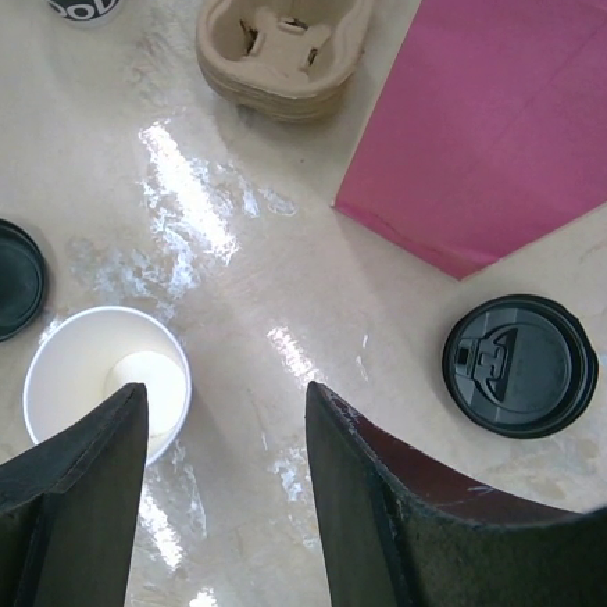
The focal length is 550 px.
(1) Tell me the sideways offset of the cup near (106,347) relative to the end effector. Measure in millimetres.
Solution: Left by 78 millimetres.
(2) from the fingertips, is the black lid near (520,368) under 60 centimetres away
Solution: Yep.
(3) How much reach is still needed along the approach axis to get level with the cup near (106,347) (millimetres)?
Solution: Approximately 133 millimetres.
